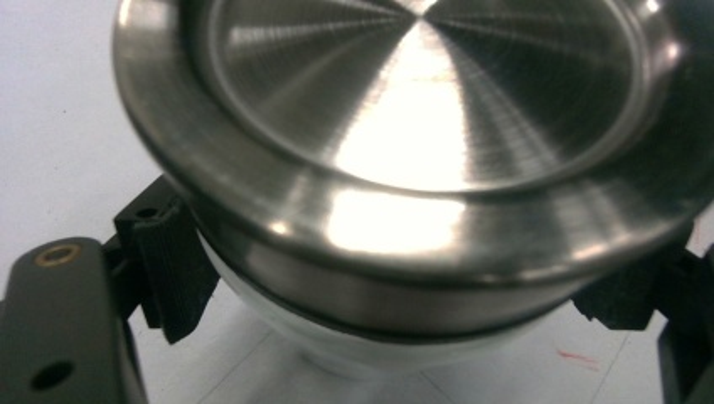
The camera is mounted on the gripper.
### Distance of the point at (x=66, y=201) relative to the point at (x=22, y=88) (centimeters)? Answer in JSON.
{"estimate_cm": 7.4}

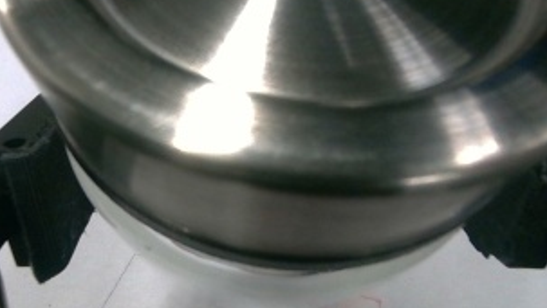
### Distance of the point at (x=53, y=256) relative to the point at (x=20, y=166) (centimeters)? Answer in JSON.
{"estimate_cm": 2.1}

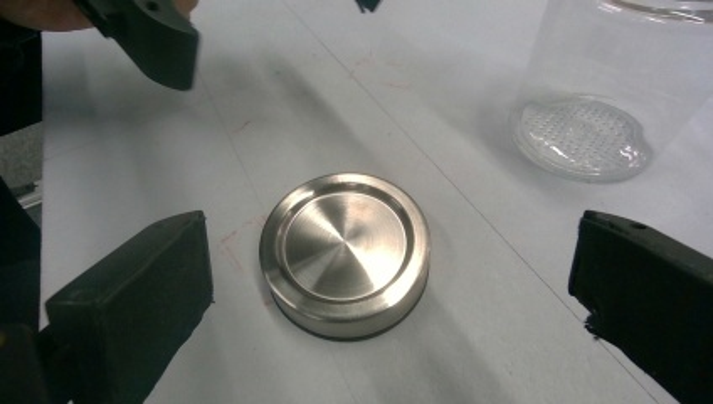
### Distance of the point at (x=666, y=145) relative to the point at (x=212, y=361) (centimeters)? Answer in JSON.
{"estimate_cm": 24.8}

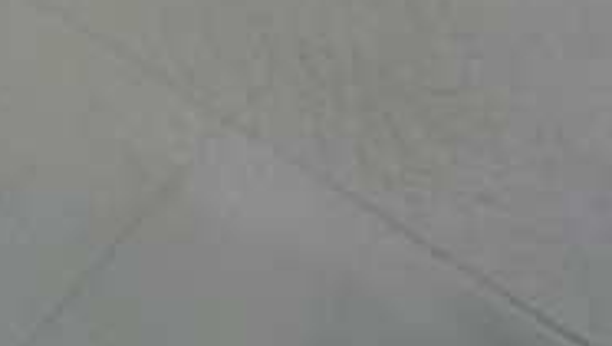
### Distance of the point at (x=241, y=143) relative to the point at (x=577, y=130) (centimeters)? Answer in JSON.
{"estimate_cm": 7.2}

